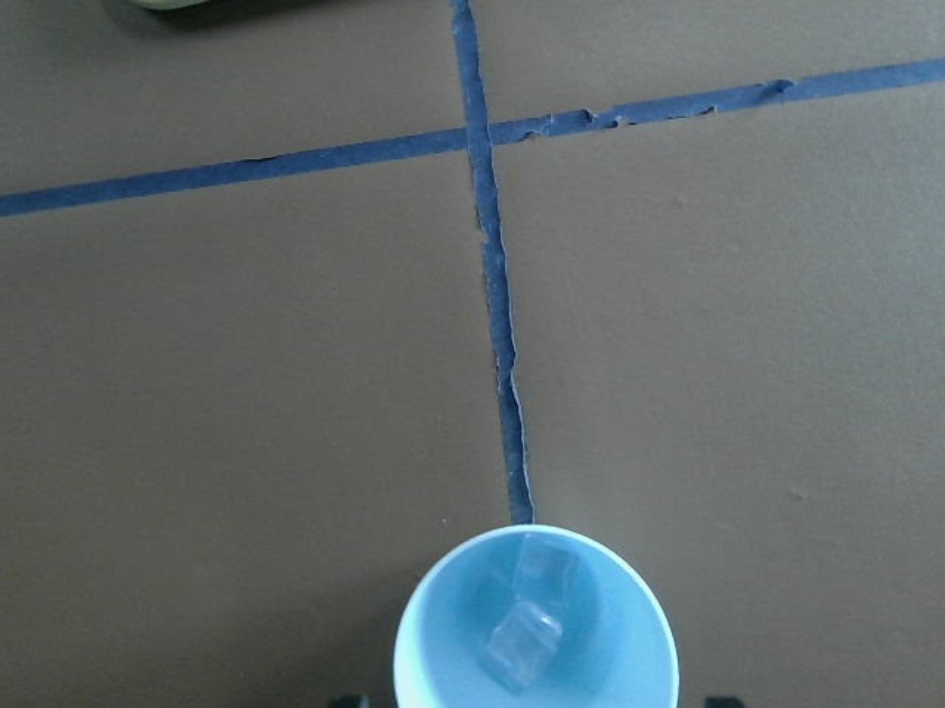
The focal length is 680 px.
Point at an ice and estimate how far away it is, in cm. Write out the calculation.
Location: (523, 642)
Endpoints: (496, 678), (547, 614)
Size in the image = sqrt((547 - 496)^2 + (678 - 614)^2) = 82 px
Real size ≈ 3.0 cm
Depth = focal length * real size / size in the image = 680 * 3.0 / 82 = 24.9 cm
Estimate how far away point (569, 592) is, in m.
0.26
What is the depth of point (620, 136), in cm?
28.8
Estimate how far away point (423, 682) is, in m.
0.21
